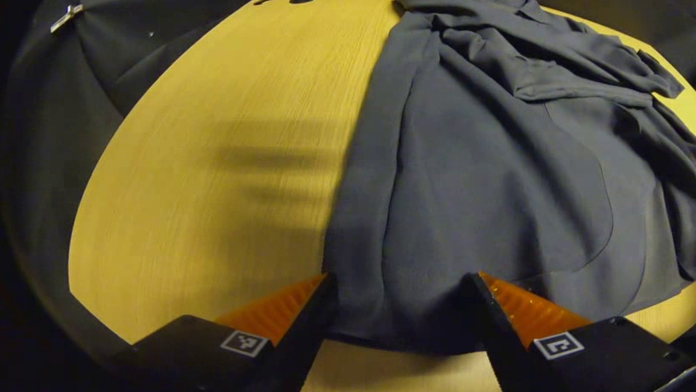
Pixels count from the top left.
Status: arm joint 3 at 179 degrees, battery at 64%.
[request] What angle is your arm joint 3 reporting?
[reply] 179 degrees
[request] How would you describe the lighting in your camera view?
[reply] The scene is lit with a warm, yellowish light, and the corners of the picture are dark.
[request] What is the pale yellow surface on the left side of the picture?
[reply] A wood-grain tabletop
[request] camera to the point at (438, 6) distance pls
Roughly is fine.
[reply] 0.24 m
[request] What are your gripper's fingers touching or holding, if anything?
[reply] The edge of a dark grey garment
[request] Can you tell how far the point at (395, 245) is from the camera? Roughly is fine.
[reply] 0.15 m
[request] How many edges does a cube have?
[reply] A cube has 12 edges.
